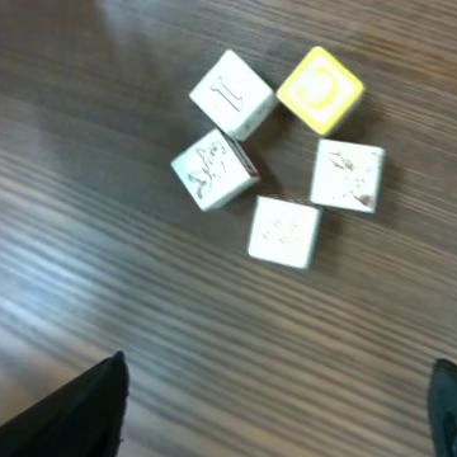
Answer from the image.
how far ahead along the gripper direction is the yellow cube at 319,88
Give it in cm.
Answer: 12.7 cm
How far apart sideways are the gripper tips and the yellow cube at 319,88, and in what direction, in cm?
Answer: 1.8 cm to the right
